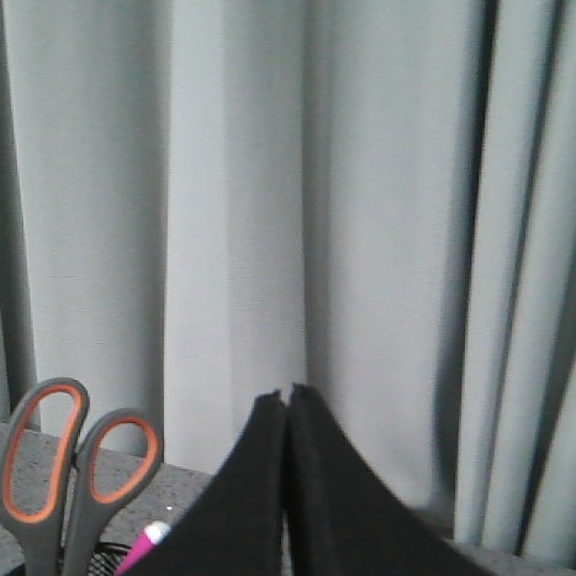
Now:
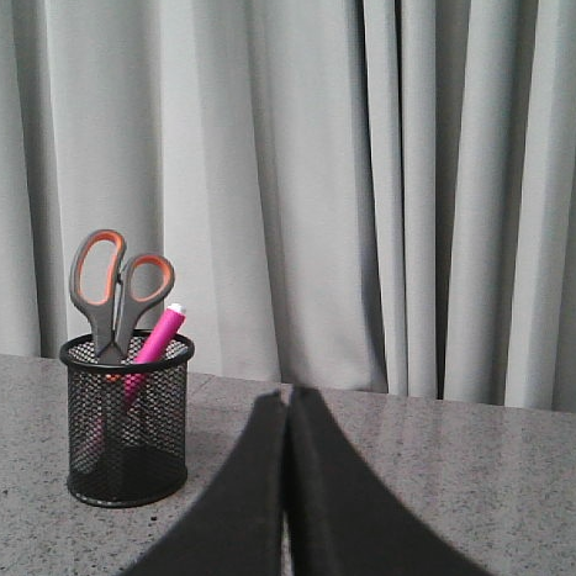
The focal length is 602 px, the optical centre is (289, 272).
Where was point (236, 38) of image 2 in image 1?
[282, 27]
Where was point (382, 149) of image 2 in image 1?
[493, 217]
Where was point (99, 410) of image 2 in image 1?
out of view
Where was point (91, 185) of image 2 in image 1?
[66, 220]
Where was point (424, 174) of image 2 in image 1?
[553, 260]
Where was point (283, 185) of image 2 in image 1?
[335, 241]
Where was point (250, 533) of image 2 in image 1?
on the gripper
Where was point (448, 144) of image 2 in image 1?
out of view
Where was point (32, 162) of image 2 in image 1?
out of view
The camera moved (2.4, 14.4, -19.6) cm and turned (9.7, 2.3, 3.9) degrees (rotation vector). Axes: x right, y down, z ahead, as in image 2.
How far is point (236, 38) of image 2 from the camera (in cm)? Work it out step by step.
Same point in image 1: (282, 27)
Lens distortion: small
Corrected for the turn = (282, 27) rotated by (-9.7, -2.3, -3.9) degrees = (246, 141)
Parallax in y = 141 - 38 = 103 px
Pixels from centre = 141 - 272 = -131 px
Depth = (focal length * move down - pixels from centre * move ahead) / parallax = (602 * 14.4 - (-131) * (-19.6)) / 103 = (8668.8 - 2567.6) / 103 = 6101.2 / 103 = 59.2 cm
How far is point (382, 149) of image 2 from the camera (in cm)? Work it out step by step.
Same point in image 1: (493, 217)
Lens distortion: small
Corrected for the turn = (493, 217) rotated by (-9.7, -2.3, -3.9) degrees = (465, 306)
Parallax in y = 306 - 149 = 157 px
Pixels from centre = 306 - 272 = 34 px
Depth = (focal length * move down - pixels from centre * move ahead) / parallax = (602 * 14.4 - 34 * (-19.6)) / 157 = (8668.8 - (-666.4)) / 157 = 9335.2 / 157 = 59.5 cm
